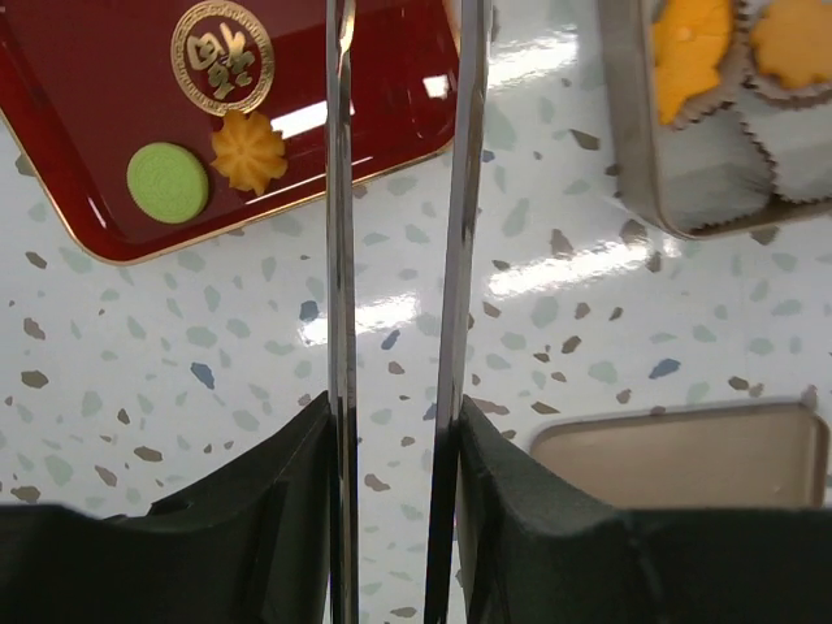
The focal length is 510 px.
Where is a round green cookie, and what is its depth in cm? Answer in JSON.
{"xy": [165, 176], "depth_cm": 28.0}
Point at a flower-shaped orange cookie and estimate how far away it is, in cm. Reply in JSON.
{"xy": [250, 150], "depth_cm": 26.8}
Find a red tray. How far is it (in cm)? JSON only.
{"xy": [91, 91], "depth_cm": 27.7}
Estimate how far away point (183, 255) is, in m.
0.308
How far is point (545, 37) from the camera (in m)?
0.254
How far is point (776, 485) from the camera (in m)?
0.337
